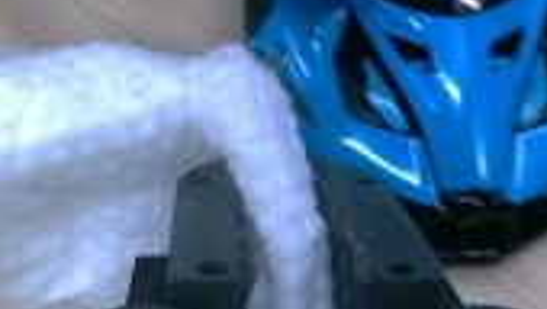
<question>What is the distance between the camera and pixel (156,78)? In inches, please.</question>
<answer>About 3.5 inches.</answer>
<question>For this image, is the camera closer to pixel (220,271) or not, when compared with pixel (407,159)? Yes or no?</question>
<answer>Yes.</answer>
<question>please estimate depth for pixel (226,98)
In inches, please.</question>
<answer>About 3.4 inches.</answer>
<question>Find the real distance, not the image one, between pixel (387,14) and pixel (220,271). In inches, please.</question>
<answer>About 2.3 inches.</answer>
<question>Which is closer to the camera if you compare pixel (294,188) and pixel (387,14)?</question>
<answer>Pixel (294,188).</answer>
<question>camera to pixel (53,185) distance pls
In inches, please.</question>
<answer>About 3.6 inches.</answer>
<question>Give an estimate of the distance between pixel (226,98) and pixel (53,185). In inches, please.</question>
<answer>About 1.0 inches.</answer>
